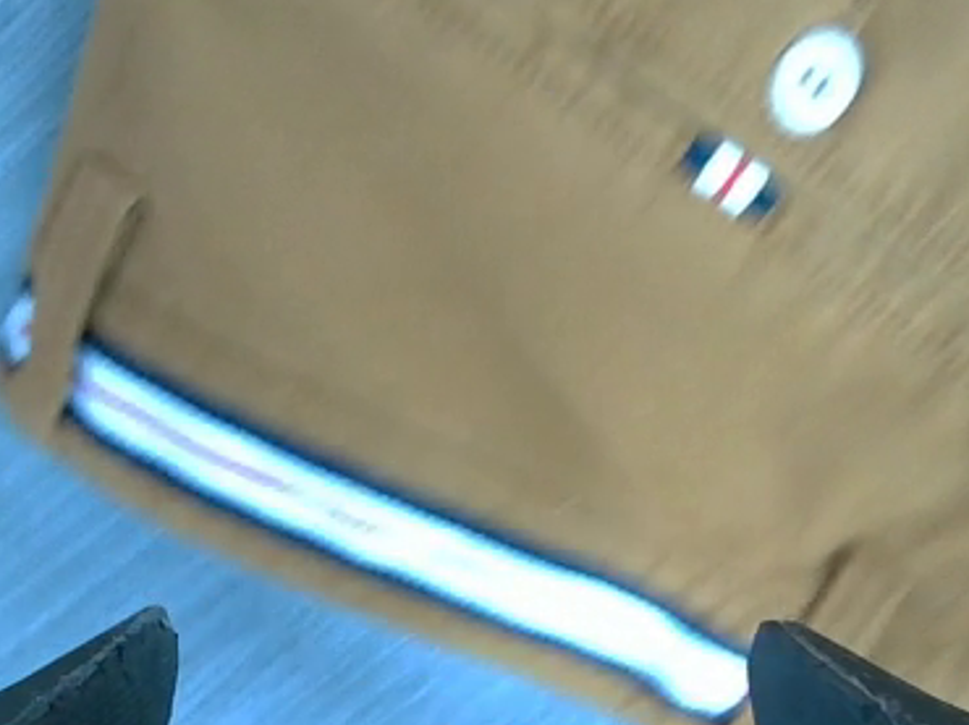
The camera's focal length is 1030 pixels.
A guess about which side of the striped waistband at (415,548) the white button at (815,79) is on turned out correct. Which side was guessed, left or right? Return JSON.
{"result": "right"}
If the picture loses rows of pixels from its bottom, does the striped waistband at (415,548) outlast the white button at (815,79)? Return JSON.
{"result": "no"}
In standard pixel coordinates, does the striped waistband at (415,548) have a smaller x-coordinate than the white button at (815,79)? Return JSON.
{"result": "yes"}
